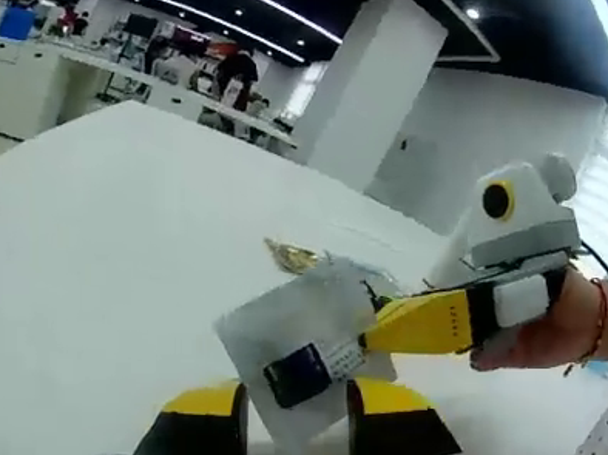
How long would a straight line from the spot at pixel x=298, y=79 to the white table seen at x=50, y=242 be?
They're about 551 centimetres apart.
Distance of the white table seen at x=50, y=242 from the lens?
It's roughly 16 centimetres from the lens.
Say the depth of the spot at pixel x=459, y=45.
286 centimetres, roughly.
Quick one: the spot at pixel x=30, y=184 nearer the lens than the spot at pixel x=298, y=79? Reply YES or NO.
YES
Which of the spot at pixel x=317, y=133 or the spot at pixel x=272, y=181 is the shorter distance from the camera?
Should be the spot at pixel x=272, y=181.
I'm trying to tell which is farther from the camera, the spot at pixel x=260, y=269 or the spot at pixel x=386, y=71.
The spot at pixel x=386, y=71.
